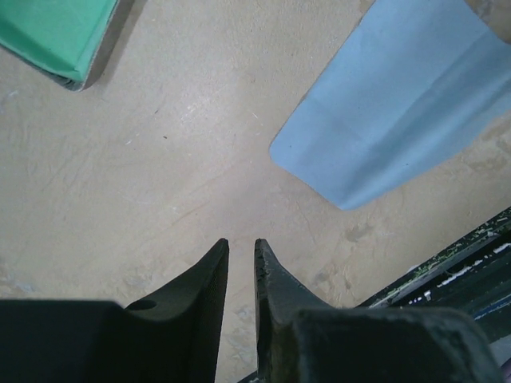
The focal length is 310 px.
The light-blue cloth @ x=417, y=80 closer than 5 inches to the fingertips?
no
